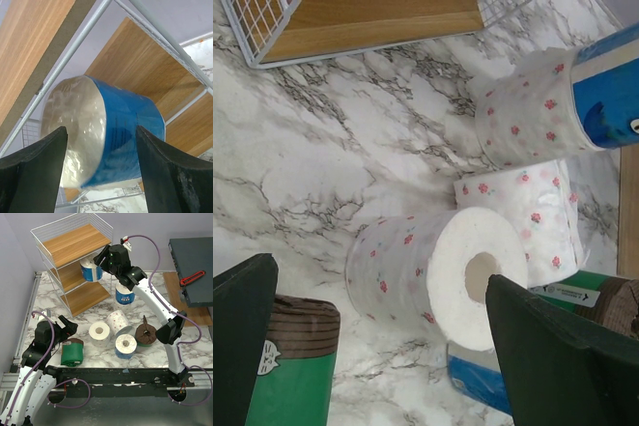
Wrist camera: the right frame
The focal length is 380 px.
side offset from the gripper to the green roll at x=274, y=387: Left: 6 cm.
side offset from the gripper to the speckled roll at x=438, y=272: Right: 4 cm.
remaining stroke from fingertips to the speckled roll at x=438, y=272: 7 cm.
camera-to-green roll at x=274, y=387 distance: 20 cm.
